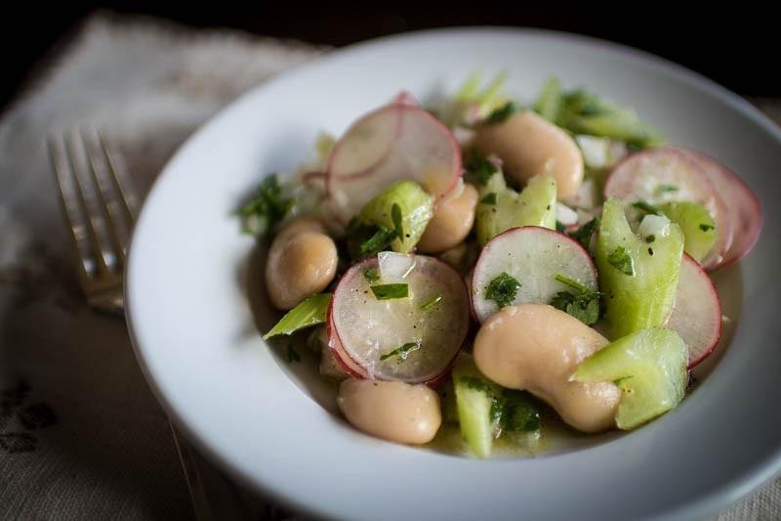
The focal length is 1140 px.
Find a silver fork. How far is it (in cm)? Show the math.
Pixel: (103, 270)
Endpoints: (65, 135), (215, 516)
Apparent size = sqrt((215 - 65)^2 + (516 - 135)^2) = 409 px
Physical size: about 12.1 cm
Distance from the camera = focal length * physical size / apparent size = 1140 * 12.1 / 409 = 33.7 cm
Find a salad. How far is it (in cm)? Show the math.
Pixel: (502, 266)
Endpoints: (267, 270), (748, 250)
Apparent size = sqrt((748 - 267)^2 + (270 - 250)^2) = 481 px
Physical size: about 12.1 cm
Distance from the camera = focal length * physical size / apparent size = 1140 * 12.1 / 481 = 28.7 cm
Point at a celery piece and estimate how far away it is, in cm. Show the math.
Pixel: (645, 271)
Endpoints: (620, 201), (642, 328)
Apparent size = sqrt((642 - 620)^2 + (328 - 201)^2) = 129 px
Physical size: about 3.1 cm
Distance from the camera = focal length * physical size / apparent size = 1140 * 3.1 / 129 = 27.4 cm
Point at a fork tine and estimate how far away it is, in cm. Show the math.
Pixel: (72, 207)
Endpoints: (53, 135), (90, 278)
Apparent size = sqrt((90 - 53)^2 + (278 - 135)^2) = 148 px
Physical size: about 4.5 cm
Distance from the camera = focal length * physical size / apparent size = 1140 * 4.5 / 148 = 34.7 cm
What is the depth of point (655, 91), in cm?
35.0
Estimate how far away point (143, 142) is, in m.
0.391
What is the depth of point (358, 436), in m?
0.262
